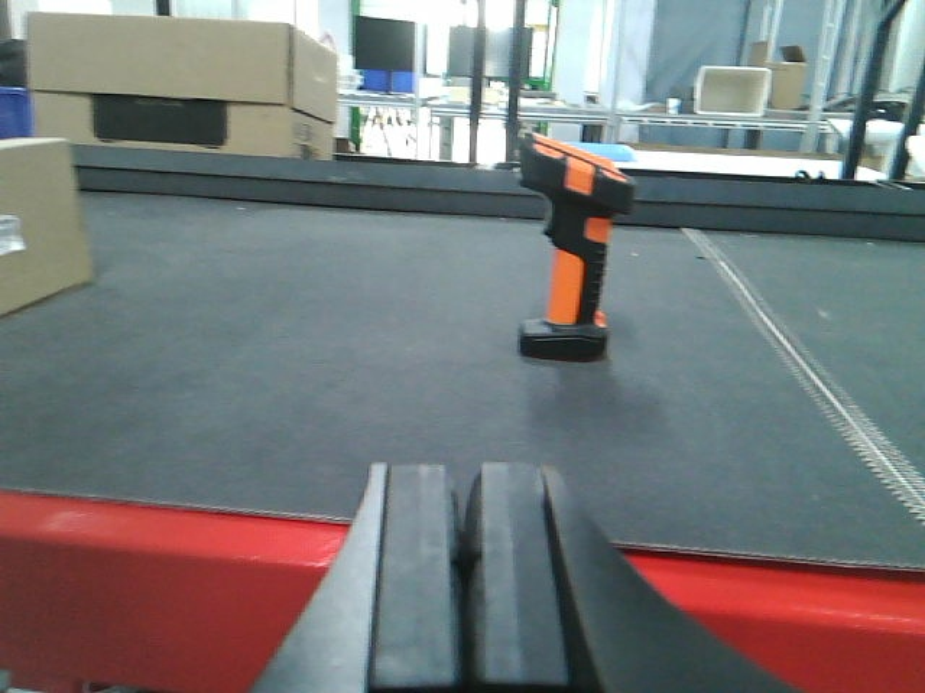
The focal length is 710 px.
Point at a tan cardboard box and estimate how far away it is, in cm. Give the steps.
Pixel: (44, 241)
Opposite edges: (46, 139), (46, 296)
Span in the image = 296 - 139 = 157 px
Real span ≈ 14.9 cm
Distance = focal length * real span / span in the image = 710 * 14.9 / 157 = 67.4 cm
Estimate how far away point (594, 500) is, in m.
0.371
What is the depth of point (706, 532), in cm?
36.8
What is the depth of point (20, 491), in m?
0.381
